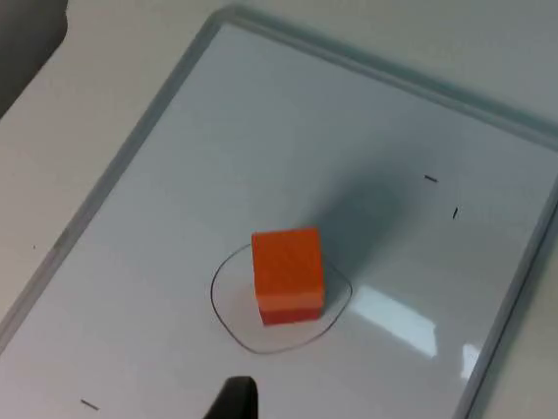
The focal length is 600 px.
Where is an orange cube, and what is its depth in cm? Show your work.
Position in the image: (289, 282)
Opposite edges: (255, 279), (322, 273)
Apparent size = √((322 − 255)² + (279 − 273)²) = 67 px
Actual size ≈ 4.8 cm
Distance from the camera = focal length × actual size / apparent size = 600 × 4.8 / 67 = 43.0 cm
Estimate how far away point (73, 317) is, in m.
0.534
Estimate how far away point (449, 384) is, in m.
0.496
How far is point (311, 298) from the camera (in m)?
0.445
